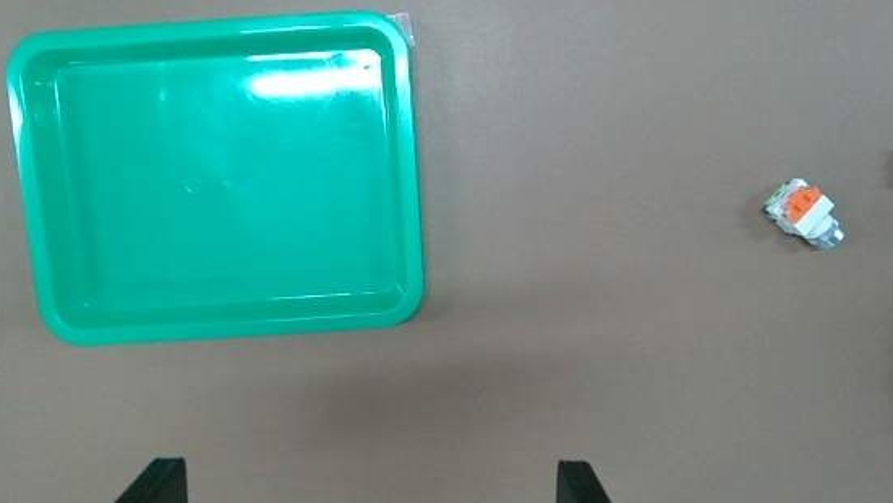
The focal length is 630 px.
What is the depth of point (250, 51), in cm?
52.8
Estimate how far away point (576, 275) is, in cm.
56.4
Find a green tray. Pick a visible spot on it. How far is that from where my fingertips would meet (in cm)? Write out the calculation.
Where the fingertips would meet: at (374, 475), depth ≈ 16.4 cm
Green tray: at (219, 182), depth ≈ 54.9 cm
Forward = object depth - fingertip depth = 54.9 - 16.4 = 38.5 cm
Right of the fingertips ≈ -15.9 cm
Down from the fingertips ≈ -11.0 cm
Straight-line distance = sqrt(forward^2 + right^2 + down^2) = sqrt(38.5^2 + (-15.9)^2 + (-11.0)^2) = 43.1 cm
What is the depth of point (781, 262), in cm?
56.5
